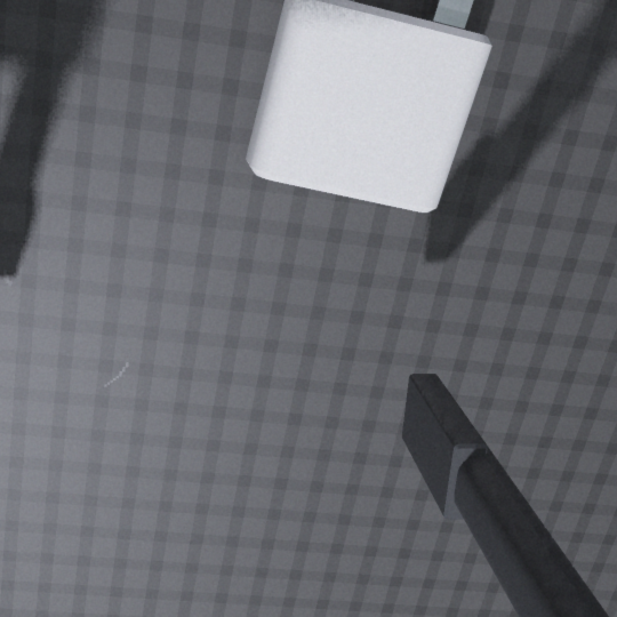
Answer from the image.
Q1. how much the gripper must go left-right, up-down and front-back for touching the plug? Reply in plain English.
A1. Your fingertips get to the plug if you move the hand 3.6cm right, 5.1cm up and 2.3cm forward.

Q2. How far forward along the approach axis does the spot at pixel (440, 93) sit relative to the gripper's fingertips? Reply in plain English.
A2. To be level with the spot at pixel (440, 93), the gripper must still advance 2.3cm.

Q3. Along the gripper frame's vertical axis, how far is the spot at pixel (451, 243) from where the gripper points? Reply in plain English.
A3. Relative to where the jaws point in the wrist view, the spot at pixel (451, 243) is 1.8cm up.

Q4. Which way and how far, horizontally and vertically, to line the fingers up with the spot at pixel (440, 93)? Reply in plain English.
A4. The sideways and vertical offset from the gripper's axis to the spot at pixel (440, 93) is 5.0cm right and 5.2cm up.

Q5. Does the spot at pixel (451, 243) lie on the left-hand or right-hand side of the gripper? Reply in plain English.
A5. To center on the spot at pixel (451, 243), the arm must translate right.

Q6. How far ahead of your fingertips is the spot at pixel (451, 243), counting only the way the gripper faces? Reply in plain English.
A6. The fingertips would draw level with the spot at pixel (451, 243) after a forward move of 4.0cm.

